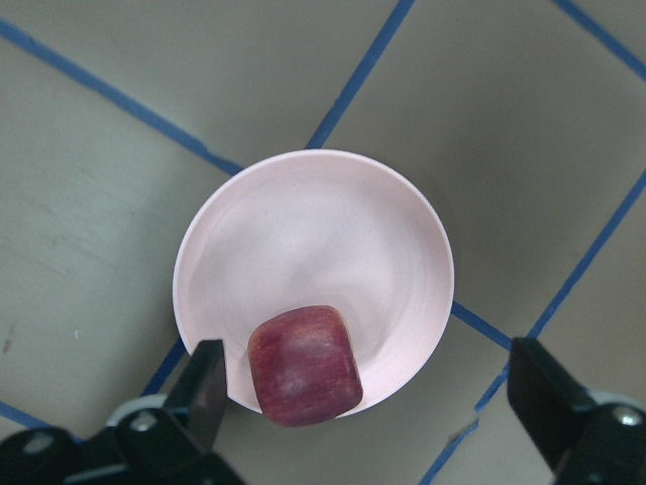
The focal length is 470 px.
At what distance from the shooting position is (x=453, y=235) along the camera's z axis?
36.9 centimetres

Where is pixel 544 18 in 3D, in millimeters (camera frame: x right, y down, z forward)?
(157, -163, 346)

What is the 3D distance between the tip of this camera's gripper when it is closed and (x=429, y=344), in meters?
0.210

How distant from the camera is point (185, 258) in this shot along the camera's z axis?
1.022ft

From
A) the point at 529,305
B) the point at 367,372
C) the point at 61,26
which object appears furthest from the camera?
the point at 529,305

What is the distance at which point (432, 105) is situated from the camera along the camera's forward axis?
34.7 centimetres

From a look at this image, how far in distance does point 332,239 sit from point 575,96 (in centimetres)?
21.7

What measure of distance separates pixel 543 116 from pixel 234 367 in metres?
0.299

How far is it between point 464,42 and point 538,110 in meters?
0.077

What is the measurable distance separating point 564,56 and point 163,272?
1.110ft

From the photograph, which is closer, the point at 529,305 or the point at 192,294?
the point at 192,294

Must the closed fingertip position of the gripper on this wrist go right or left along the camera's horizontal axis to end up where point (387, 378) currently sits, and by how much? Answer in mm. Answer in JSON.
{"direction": "right", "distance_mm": 31}

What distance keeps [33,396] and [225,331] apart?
148 millimetres

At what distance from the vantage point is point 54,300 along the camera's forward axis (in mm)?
333

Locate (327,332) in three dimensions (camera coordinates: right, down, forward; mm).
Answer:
(-2, 58, 298)

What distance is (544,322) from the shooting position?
396 mm

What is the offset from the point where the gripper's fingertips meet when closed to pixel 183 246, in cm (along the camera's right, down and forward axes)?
(-10.6, -3.5, 14.4)

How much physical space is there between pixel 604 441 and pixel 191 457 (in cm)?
7.9

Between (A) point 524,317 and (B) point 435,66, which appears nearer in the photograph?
(B) point 435,66

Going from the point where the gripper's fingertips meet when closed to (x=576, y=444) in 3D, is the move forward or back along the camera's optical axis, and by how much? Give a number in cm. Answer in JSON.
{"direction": "back", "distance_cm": 7.6}

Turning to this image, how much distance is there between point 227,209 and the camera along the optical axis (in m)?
0.322

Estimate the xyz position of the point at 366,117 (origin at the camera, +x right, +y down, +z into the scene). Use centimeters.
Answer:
(2.6, -8.9, 34.1)

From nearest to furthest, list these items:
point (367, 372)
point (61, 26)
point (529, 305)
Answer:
point (61, 26), point (367, 372), point (529, 305)

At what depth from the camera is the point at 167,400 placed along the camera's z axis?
0.112 metres

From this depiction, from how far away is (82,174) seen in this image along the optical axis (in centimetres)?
32.0

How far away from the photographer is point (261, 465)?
0.382 m

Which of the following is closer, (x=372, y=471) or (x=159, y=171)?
(x=159, y=171)
